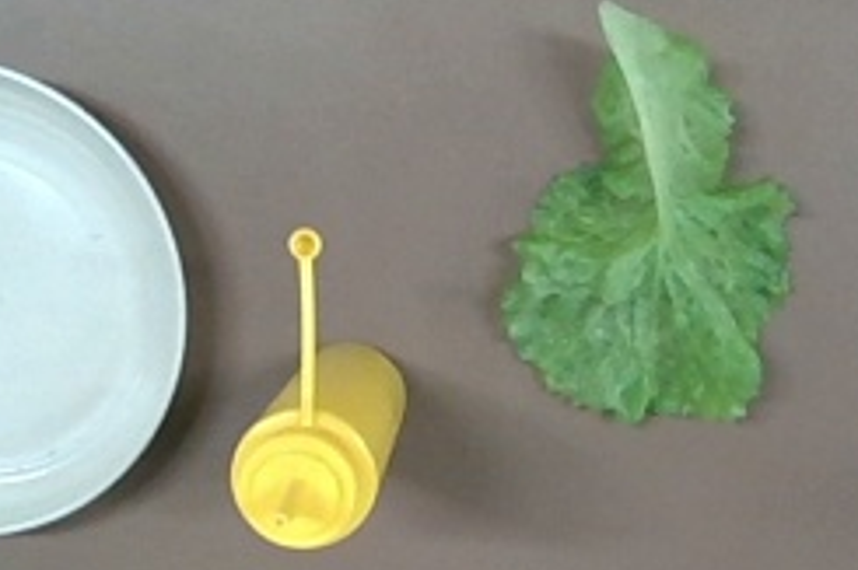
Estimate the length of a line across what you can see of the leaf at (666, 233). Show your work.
True span ~ 13.9 cm
Edges: (603, 409), (720, 87)
Span in the image = sqrt((720 - 603)**2 + (409 - 87)**2) = 343 px
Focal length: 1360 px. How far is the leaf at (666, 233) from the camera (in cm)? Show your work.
Depth = focal length * true span / span in the image = 1360 * 13.9 / 343 = 55.1 cm
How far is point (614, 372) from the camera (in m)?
0.563
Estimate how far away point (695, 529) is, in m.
0.588
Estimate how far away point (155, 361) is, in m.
0.566
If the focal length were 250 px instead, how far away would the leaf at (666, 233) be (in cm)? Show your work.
Depth = focal length * true span / span in the image = 250 * 13.9 / 343 = 10.1 cm
